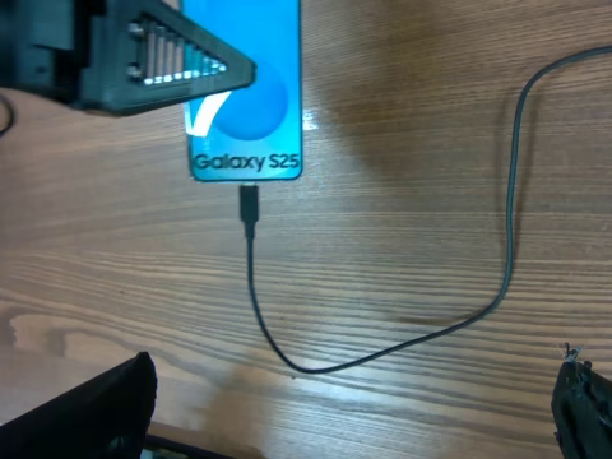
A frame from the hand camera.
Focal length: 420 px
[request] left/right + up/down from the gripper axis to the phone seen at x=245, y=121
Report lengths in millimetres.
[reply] 69 millimetres left / 26 millimetres up
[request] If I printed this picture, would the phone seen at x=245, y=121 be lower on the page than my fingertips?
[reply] no
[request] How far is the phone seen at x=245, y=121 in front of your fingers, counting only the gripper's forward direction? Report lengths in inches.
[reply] 7.3 inches
